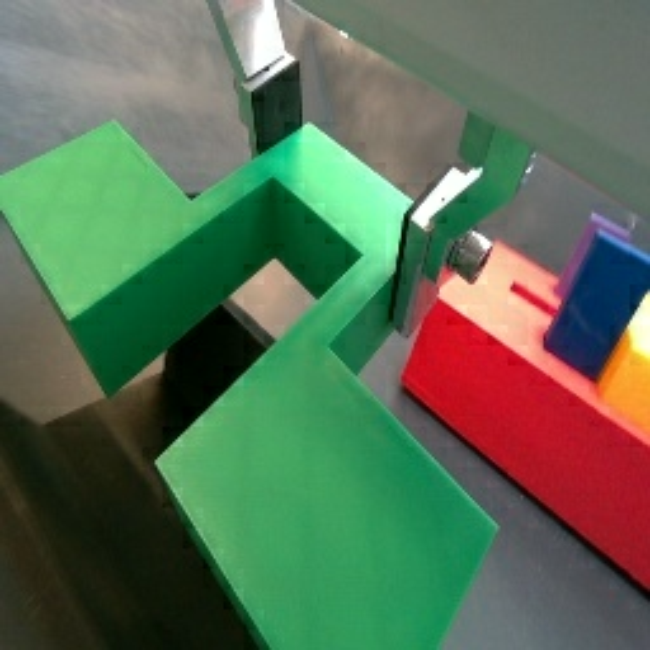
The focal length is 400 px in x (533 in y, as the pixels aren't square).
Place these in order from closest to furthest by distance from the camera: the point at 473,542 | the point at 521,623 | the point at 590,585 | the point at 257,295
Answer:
1. the point at 473,542
2. the point at 521,623
3. the point at 590,585
4. the point at 257,295

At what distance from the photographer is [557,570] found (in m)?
0.192

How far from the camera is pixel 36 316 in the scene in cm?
18.8

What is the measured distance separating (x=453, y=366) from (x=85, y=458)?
18.9 cm

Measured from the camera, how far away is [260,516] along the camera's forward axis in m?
0.087

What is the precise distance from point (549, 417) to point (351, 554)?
17.1 cm

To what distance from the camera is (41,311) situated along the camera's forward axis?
192 mm

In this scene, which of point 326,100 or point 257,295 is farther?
point 326,100

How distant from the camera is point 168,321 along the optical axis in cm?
13.5

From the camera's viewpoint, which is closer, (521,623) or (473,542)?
(473,542)

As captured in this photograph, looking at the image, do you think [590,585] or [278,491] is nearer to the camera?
[278,491]

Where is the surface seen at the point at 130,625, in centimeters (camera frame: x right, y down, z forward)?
(-4.4, 5.3, 9.2)

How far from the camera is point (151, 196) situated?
135mm

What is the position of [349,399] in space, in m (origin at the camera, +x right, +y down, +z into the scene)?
(0.008, 0.015, 0.103)

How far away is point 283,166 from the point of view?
147 mm

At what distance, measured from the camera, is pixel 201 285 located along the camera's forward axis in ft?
0.457

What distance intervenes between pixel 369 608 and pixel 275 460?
0.102 ft

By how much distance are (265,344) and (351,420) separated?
0.053 meters

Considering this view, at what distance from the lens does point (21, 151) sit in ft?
0.805

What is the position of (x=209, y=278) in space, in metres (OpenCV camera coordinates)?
(-0.038, -0.012, 0.141)

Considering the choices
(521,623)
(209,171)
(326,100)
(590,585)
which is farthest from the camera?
(326,100)

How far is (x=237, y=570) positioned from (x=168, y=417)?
92 mm

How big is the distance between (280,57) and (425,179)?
1.369ft
